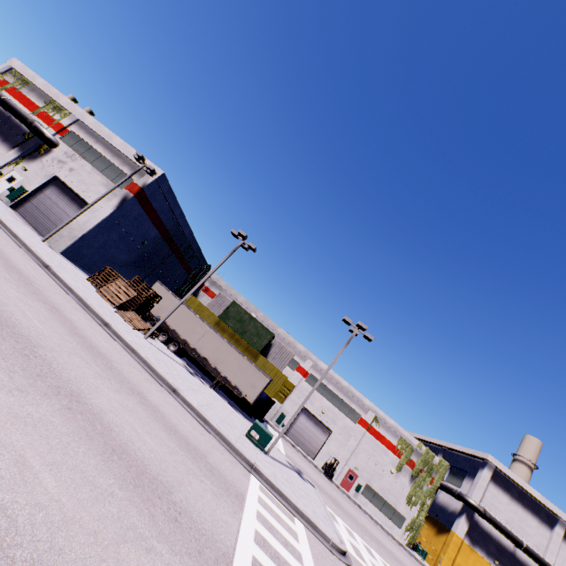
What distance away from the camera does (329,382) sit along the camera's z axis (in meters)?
41.1

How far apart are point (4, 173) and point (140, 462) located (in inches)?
1249

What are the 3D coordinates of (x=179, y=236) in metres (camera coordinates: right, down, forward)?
(-12.55, -5.61, 34.19)

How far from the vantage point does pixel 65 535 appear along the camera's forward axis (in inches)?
144

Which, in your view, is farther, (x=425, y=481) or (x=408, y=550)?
(x=425, y=481)

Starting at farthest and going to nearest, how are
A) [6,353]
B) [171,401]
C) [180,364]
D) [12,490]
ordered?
1. [180,364]
2. [171,401]
3. [6,353]
4. [12,490]

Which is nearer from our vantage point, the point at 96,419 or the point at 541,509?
the point at 96,419

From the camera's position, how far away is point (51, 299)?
11.8m

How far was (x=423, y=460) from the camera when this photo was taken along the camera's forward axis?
124ft

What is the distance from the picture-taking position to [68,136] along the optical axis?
2722 centimetres

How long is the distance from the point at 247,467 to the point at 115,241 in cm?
2349

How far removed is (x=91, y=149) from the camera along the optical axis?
26766 mm

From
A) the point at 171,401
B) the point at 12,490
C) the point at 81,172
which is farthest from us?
the point at 81,172

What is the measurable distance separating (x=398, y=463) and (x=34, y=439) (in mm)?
43902

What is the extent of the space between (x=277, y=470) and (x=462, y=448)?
139 ft

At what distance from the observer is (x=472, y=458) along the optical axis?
41.7 metres

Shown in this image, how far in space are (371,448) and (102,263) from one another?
130 ft

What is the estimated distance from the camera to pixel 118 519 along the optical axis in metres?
4.55

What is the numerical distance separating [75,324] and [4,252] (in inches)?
196

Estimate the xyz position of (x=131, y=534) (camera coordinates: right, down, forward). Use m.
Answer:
(-2.40, 3.99, 4.48)

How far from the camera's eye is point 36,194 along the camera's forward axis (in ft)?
81.9

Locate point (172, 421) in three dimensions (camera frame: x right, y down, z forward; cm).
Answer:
(-403, 507, 1036)

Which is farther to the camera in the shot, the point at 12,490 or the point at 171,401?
the point at 171,401
